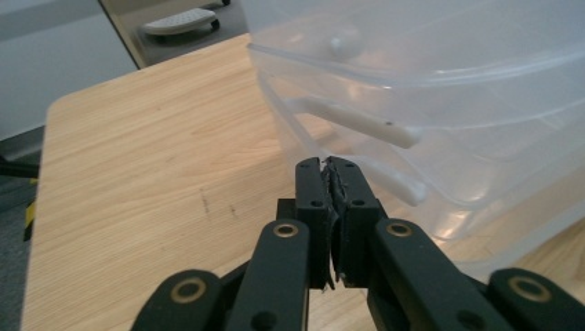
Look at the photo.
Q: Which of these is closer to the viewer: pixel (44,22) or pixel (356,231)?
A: pixel (356,231)
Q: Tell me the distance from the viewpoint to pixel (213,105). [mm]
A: 360
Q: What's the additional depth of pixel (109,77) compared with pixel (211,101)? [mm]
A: 902
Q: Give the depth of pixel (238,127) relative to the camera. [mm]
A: 330
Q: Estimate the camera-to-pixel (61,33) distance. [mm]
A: 1098
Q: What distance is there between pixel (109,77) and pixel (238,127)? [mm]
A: 1228
